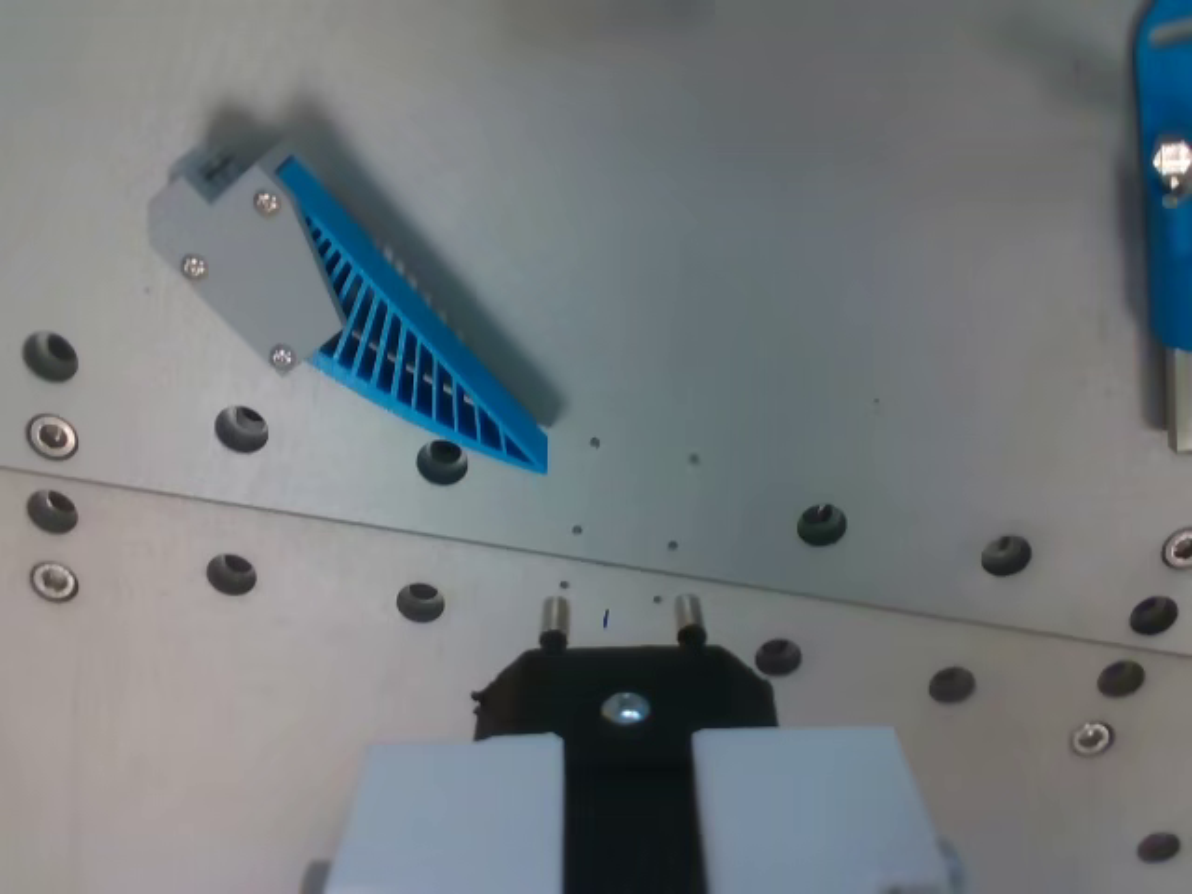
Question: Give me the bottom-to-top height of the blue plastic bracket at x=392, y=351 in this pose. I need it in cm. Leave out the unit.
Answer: 3.3

